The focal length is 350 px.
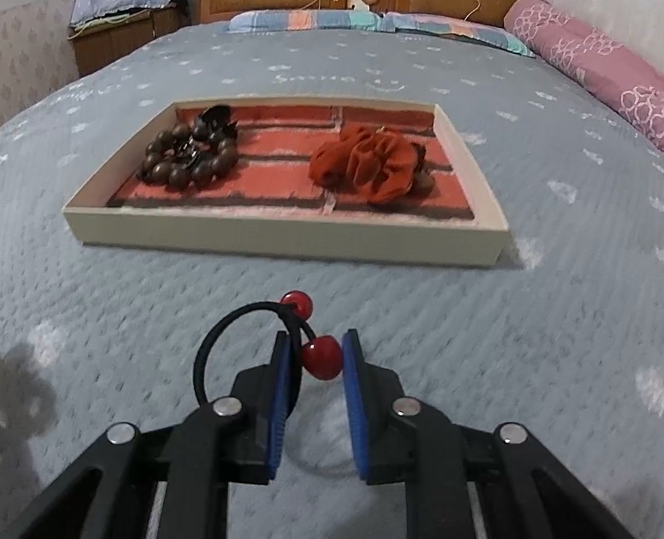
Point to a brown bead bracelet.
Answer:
[188,158]

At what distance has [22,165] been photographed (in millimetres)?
345

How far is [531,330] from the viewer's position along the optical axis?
0.192 meters

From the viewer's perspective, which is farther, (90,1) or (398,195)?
(90,1)

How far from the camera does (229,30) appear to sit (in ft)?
3.739

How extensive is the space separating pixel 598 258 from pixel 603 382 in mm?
124

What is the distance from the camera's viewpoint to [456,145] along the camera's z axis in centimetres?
31.4

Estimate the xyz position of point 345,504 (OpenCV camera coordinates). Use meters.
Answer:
(0.007, 0.102, 0.128)

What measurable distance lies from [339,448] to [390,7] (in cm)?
183.5

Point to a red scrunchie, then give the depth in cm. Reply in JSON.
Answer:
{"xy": [365, 165], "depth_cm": 25.7}

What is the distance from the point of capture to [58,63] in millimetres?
1217

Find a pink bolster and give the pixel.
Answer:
(657, 113)

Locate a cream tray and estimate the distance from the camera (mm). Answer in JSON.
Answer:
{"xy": [284, 238], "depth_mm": 220}

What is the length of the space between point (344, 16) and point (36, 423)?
4.912 feet

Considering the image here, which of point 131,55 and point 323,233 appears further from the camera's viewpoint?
point 131,55

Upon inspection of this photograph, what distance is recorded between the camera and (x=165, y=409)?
0.154m

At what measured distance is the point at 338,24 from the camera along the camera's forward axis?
112.9 cm

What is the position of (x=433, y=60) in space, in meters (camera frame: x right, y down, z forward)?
(0.271, -0.535, 0.771)

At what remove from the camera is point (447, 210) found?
0.275 metres

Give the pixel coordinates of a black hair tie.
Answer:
(211,348)

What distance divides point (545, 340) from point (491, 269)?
65 millimetres

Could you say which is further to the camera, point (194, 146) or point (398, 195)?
point (194, 146)
